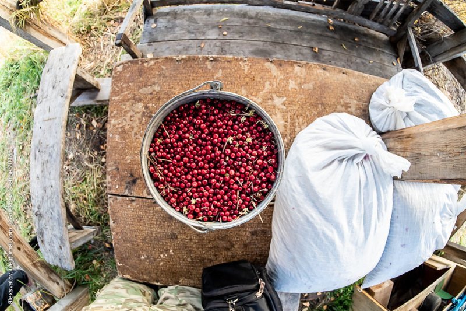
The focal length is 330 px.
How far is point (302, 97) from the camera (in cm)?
90.9
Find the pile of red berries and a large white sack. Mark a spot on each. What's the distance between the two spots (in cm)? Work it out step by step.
Pile of red berries: at (214, 160), depth ≈ 71.0 cm
Large white sack: at (331, 206), depth ≈ 73.5 cm
Offset in the image plane ≈ 28.4 cm
Depth offset = 73.5 − 71.0 = 2.5 cm
Straight-line distance = √(offset in the image plane² + depth offset²) = √(28.4² + 2.5²) = 28.5 cm
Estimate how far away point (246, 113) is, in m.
0.704
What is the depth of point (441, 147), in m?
0.631
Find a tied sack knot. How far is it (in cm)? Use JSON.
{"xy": [384, 157], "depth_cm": 68.0}
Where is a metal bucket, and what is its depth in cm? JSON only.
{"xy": [194, 98], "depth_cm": 69.9}
